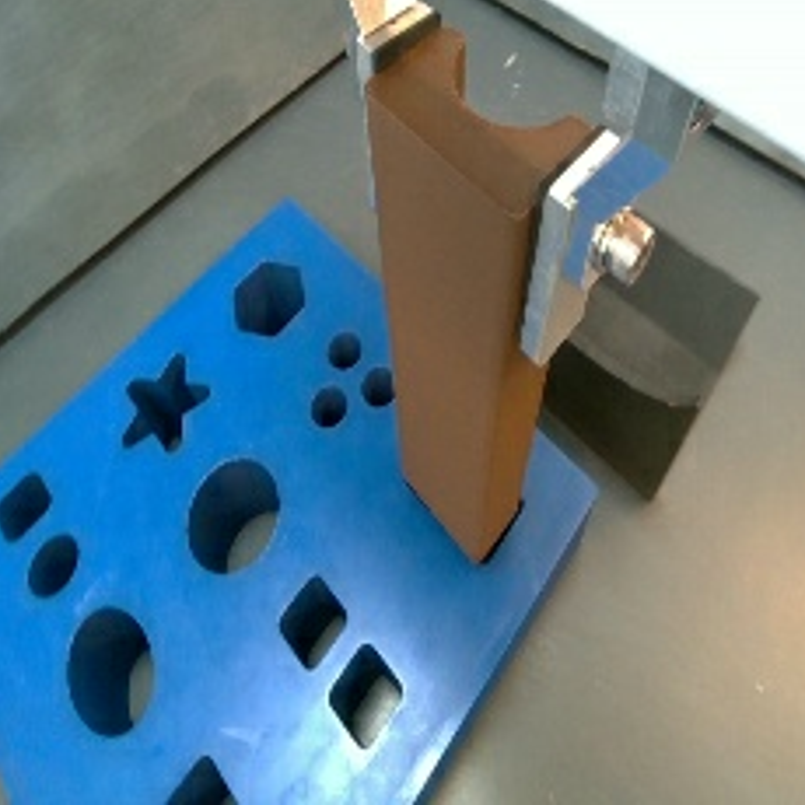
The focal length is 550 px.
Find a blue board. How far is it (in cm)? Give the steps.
Position in the image: (355, 649)
Opposite edges: (59, 415), (438, 768)
Span in the image = √((438 - 59)² + (768 - 415)²) = 518 px
Actual span ≈ 22.9 cm
Depth = focal length · actual span / span in the image = 550 · 22.9 / 518 = 24.3 cm
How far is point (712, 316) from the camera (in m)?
0.322
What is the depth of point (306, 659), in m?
0.269
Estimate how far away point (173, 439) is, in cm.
32.0
